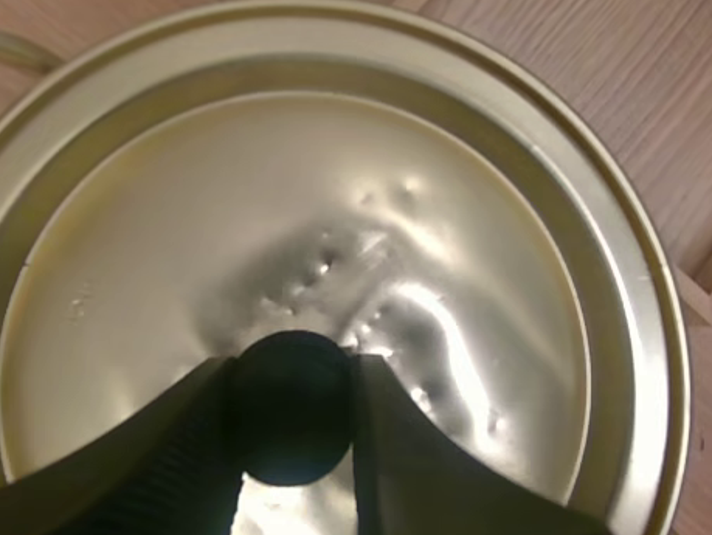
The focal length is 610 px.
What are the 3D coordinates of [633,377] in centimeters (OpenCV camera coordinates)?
(6.7, 2.7, 14.5)

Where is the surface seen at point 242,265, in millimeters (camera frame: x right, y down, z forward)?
(-27, 0, 143)

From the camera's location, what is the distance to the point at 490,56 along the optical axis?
0.457 feet

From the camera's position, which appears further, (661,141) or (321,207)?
(661,141)

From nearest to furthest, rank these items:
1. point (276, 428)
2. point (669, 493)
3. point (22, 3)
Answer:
point (276, 428) < point (669, 493) < point (22, 3)

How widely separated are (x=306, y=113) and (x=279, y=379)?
0.063m

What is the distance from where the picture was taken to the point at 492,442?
0.146m

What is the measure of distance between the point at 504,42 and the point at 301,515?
176mm

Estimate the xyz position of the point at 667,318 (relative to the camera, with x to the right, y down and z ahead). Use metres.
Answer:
(0.075, 0.012, 0.143)

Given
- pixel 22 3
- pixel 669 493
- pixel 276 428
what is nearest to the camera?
pixel 276 428

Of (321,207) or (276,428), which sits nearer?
(276,428)

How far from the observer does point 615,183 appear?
142 millimetres

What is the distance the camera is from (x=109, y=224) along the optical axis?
14.0 centimetres

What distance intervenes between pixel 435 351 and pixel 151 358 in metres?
0.066

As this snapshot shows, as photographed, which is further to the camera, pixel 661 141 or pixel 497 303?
pixel 661 141

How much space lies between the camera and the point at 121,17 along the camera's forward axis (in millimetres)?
206

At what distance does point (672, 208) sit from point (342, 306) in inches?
6.11

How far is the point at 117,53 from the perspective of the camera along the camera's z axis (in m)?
0.133

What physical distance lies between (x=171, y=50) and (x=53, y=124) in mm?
31

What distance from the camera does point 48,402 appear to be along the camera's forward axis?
13.9 centimetres

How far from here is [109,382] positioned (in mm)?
140

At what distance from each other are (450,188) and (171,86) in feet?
0.226

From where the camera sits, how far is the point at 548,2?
0.225 meters
